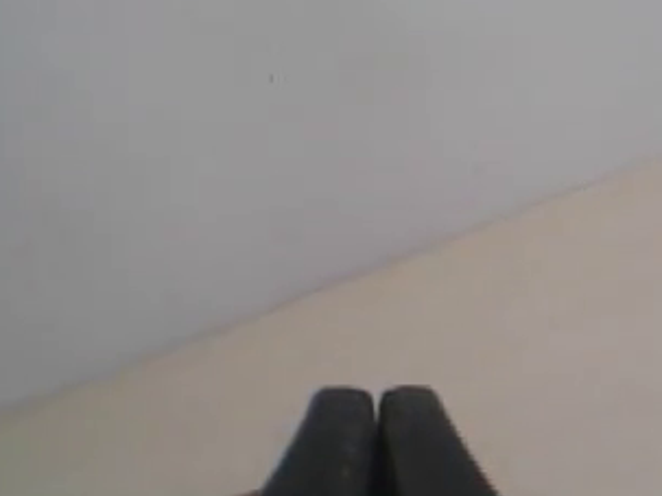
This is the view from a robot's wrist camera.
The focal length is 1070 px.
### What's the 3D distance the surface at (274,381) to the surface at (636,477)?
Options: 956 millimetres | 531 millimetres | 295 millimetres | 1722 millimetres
295 millimetres

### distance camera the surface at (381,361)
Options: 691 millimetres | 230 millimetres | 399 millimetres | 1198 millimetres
691 millimetres

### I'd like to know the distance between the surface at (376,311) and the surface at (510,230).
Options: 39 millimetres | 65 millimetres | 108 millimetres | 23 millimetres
108 millimetres

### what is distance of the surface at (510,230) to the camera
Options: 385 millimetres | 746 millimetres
746 millimetres

